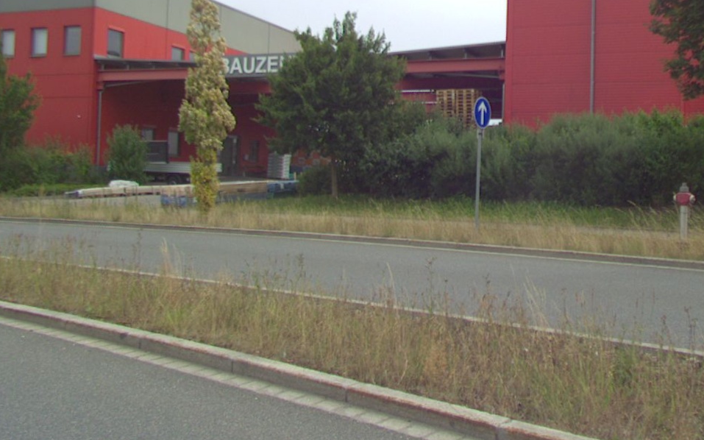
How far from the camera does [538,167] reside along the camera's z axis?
2125 cm

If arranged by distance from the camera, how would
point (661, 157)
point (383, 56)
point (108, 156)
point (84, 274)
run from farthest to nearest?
1. point (108, 156)
2. point (383, 56)
3. point (661, 157)
4. point (84, 274)

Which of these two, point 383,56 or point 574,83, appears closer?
point 383,56

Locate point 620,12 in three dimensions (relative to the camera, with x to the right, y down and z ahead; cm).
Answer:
(1064, -796, 2750)

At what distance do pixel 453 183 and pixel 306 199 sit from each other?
7019 millimetres

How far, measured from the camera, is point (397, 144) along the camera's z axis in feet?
78.8

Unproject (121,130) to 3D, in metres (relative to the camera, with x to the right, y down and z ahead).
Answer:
(-10.64, -4.16, 36.21)

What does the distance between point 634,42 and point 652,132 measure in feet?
29.7

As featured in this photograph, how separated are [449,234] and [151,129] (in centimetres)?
3311

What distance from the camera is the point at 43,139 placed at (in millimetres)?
40875

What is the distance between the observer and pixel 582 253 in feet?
35.8

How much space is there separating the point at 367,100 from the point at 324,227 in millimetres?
10121

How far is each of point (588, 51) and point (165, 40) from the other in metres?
26.0

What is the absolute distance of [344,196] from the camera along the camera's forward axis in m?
27.0

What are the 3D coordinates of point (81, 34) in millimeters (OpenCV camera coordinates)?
(-13772, -9414, 39575)

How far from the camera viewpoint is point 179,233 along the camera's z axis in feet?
55.8

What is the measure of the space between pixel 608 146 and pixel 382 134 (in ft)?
28.8

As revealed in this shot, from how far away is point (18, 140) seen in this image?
38.8 meters

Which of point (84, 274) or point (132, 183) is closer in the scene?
point (84, 274)

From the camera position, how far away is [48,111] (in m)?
40.6

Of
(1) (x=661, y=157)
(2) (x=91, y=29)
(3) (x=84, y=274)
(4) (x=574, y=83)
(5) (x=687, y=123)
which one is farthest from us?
(2) (x=91, y=29)

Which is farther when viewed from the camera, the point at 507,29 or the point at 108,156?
the point at 108,156

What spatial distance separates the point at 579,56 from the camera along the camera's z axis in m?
28.3
